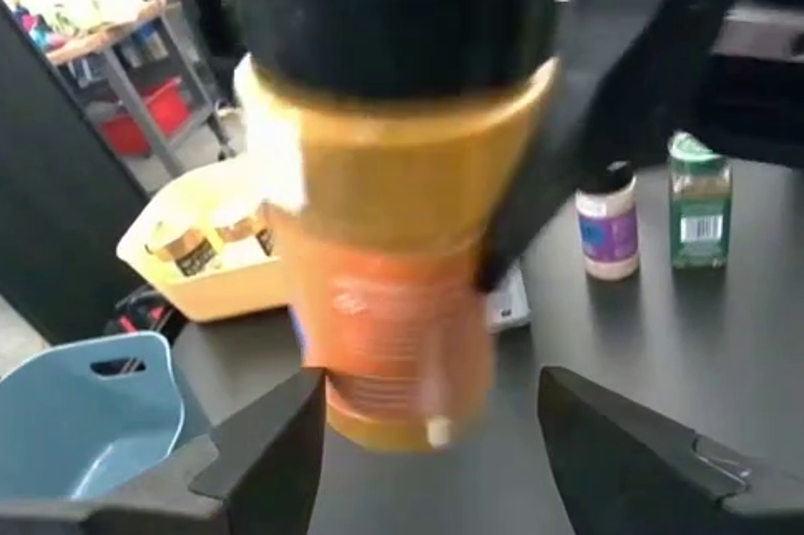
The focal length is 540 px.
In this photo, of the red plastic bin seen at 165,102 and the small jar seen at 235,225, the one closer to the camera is the small jar.
